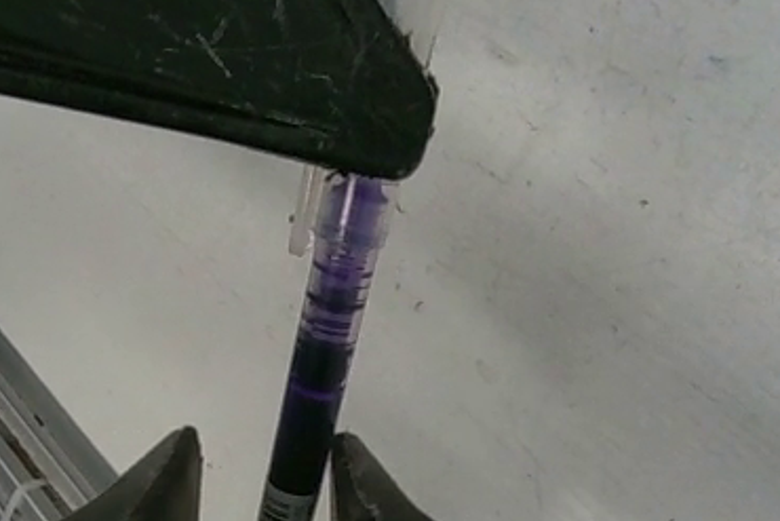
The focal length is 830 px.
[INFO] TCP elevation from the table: 0.118 m
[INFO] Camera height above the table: 0.238 m
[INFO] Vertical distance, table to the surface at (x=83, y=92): 0.166 m
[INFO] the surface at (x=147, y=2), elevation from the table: 0.160 m
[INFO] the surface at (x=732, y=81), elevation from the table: 0.000 m
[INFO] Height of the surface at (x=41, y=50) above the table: 0.167 m
